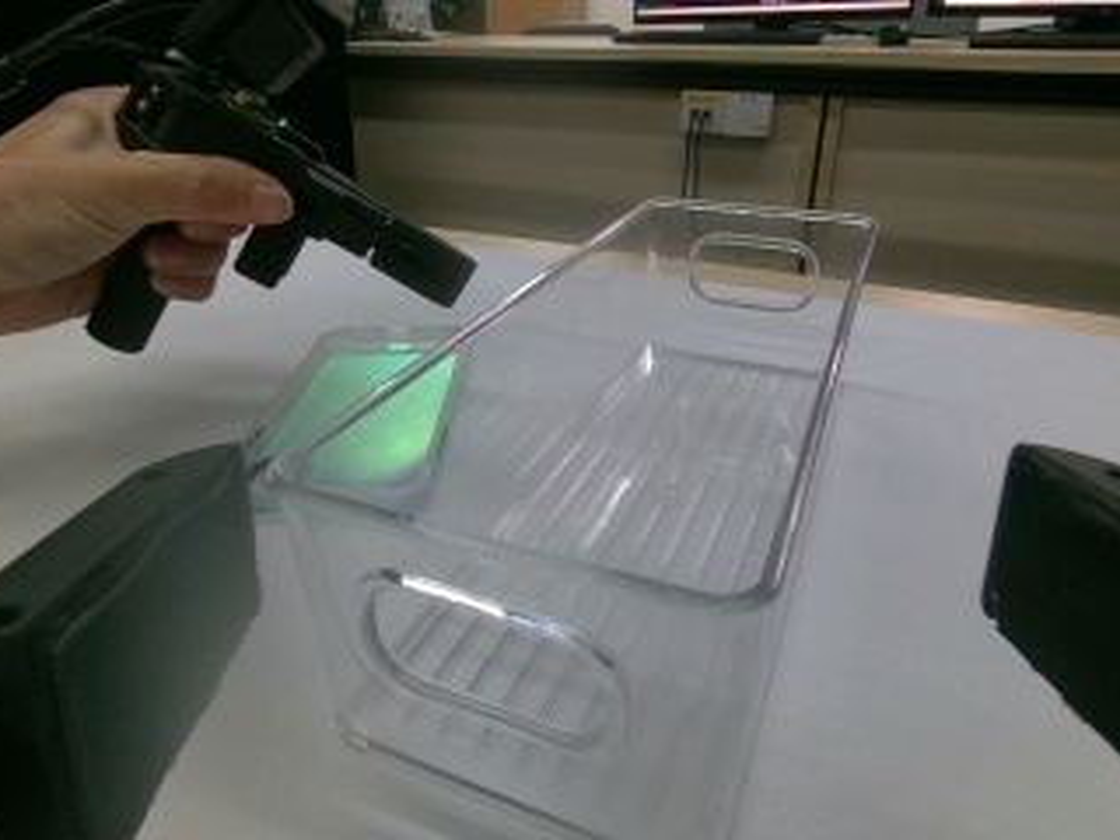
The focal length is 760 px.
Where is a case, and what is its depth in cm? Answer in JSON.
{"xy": [551, 593], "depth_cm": 12.7}
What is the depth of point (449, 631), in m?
0.211
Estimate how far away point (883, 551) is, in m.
0.239
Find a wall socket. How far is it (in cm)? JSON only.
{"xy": [736, 110], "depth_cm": 138.5}
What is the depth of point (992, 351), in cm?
36.5
